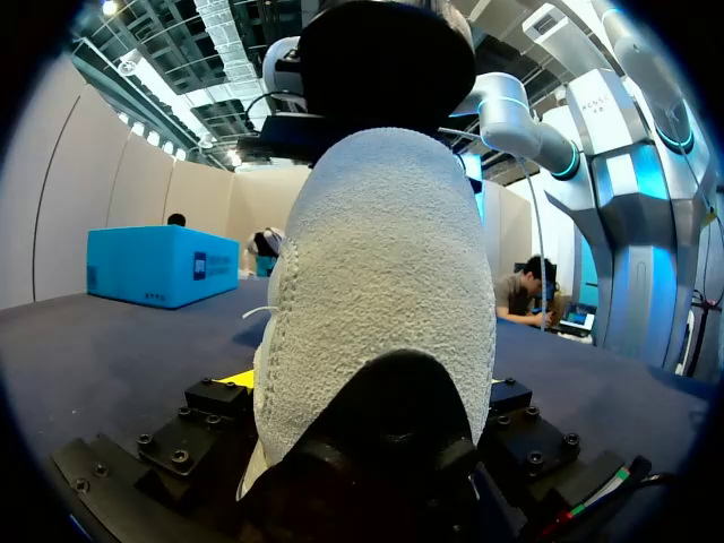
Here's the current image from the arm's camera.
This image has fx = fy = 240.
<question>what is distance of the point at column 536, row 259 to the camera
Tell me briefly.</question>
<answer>53.8 inches from the camera.</answer>
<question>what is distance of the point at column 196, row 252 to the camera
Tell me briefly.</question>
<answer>15.2 inches from the camera.</answer>
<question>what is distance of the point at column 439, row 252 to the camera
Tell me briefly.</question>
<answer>2.7 inches from the camera.</answer>
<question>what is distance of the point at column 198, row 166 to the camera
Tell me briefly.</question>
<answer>77.5 inches from the camera.</answer>
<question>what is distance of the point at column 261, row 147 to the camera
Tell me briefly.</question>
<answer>4.3 inches from the camera.</answer>
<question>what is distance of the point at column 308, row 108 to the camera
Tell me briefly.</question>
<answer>3.7 inches from the camera.</answer>
